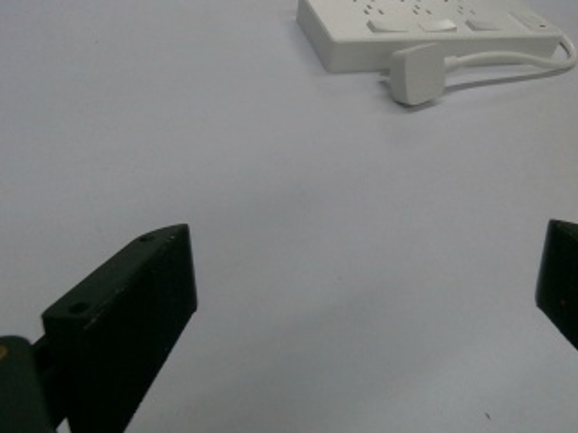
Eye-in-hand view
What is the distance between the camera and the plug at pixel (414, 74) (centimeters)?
24.9 cm
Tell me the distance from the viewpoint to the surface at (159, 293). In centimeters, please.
8.3 cm
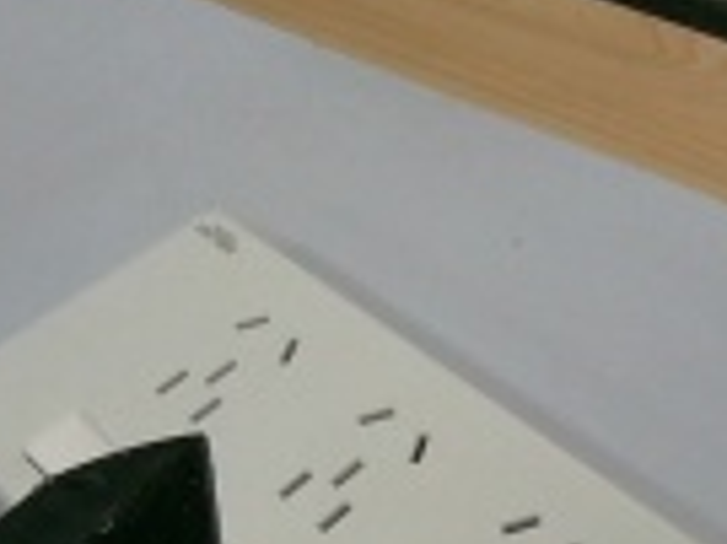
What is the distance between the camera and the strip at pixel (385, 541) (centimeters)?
23.6 cm
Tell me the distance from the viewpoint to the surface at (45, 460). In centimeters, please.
26.7 cm
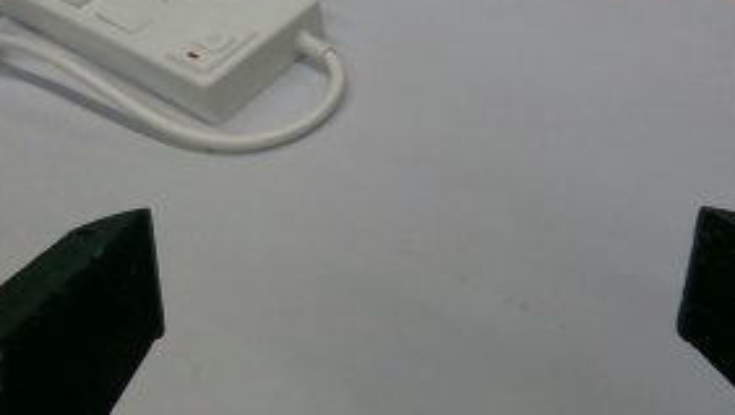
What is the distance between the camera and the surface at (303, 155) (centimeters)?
25.7 cm
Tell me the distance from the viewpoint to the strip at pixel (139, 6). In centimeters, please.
29.5 cm
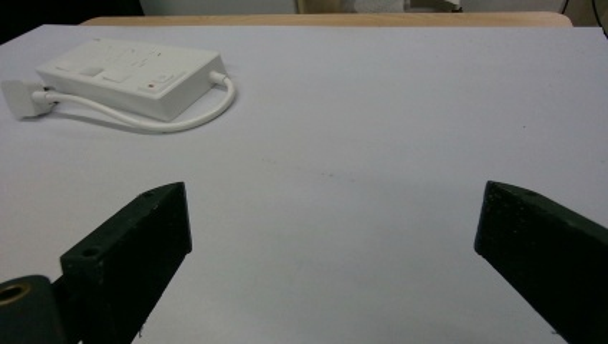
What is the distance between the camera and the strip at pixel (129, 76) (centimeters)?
29.8 cm
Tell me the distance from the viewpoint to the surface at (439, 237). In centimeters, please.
16.3 cm
